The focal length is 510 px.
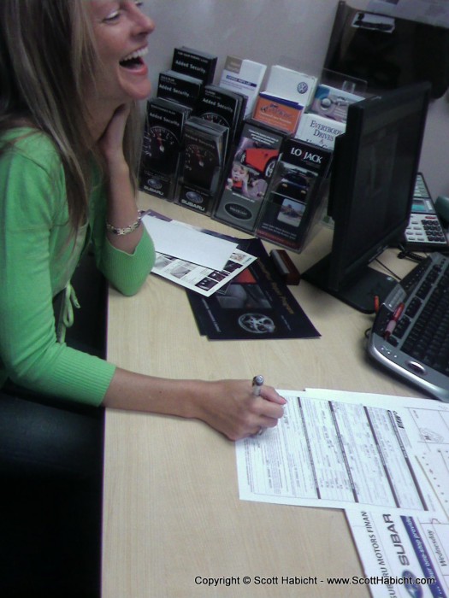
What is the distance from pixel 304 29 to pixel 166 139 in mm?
543

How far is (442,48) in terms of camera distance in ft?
4.74

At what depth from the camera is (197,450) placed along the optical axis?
782 millimetres

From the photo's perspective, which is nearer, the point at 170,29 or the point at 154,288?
the point at 154,288

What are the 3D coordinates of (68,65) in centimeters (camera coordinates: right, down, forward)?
(-24, -36, 77)

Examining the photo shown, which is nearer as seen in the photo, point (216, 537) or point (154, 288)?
point (216, 537)

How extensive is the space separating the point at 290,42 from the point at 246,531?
1.35 metres

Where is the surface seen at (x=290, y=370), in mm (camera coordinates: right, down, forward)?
(125, 135, 962)

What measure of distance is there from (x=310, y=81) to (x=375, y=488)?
1.04 m

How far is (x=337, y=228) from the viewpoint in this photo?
1.02m

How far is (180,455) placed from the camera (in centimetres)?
77

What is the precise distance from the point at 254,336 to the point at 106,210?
42cm

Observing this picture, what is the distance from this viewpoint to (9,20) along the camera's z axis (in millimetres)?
719

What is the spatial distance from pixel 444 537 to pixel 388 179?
0.76 meters

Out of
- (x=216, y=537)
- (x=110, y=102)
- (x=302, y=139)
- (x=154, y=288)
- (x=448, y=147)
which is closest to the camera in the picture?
(x=216, y=537)

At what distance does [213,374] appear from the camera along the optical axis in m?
0.92

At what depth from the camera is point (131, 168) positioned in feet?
3.77

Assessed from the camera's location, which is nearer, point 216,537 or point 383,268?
point 216,537

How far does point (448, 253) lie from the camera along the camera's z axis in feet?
4.75

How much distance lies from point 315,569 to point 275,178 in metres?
0.92

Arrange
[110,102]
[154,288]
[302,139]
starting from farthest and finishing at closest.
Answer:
[302,139], [154,288], [110,102]

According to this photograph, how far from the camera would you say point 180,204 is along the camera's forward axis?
1.44 metres

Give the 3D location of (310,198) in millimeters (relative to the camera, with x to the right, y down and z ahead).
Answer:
(218, -254, 1286)
